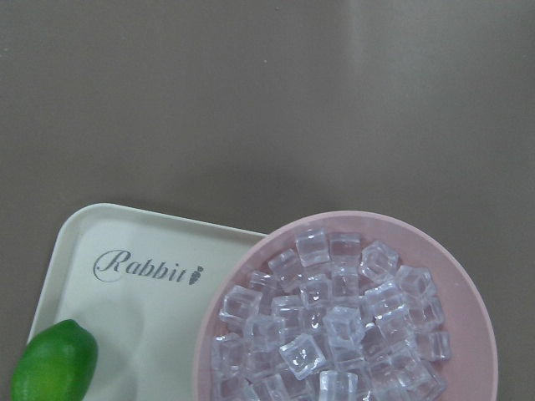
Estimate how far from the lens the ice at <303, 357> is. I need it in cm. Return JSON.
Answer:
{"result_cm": 27.8}
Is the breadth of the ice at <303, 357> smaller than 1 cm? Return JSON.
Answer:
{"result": false}
